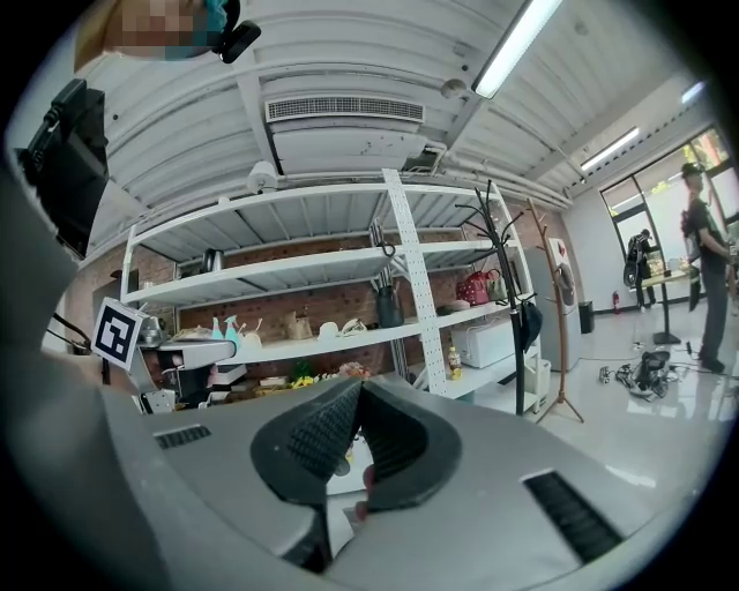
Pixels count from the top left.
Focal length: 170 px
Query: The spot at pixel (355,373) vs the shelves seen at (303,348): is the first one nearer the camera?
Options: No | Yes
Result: No
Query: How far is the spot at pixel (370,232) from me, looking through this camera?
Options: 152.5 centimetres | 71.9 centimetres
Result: 152.5 centimetres
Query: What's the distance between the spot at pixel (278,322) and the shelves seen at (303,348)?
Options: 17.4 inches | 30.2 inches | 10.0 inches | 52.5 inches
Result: 30.2 inches
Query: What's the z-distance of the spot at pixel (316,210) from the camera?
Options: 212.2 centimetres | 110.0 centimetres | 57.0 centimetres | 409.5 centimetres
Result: 110.0 centimetres
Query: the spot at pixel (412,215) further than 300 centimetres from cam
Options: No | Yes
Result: No
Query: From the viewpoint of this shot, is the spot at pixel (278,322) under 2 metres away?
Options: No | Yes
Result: Yes
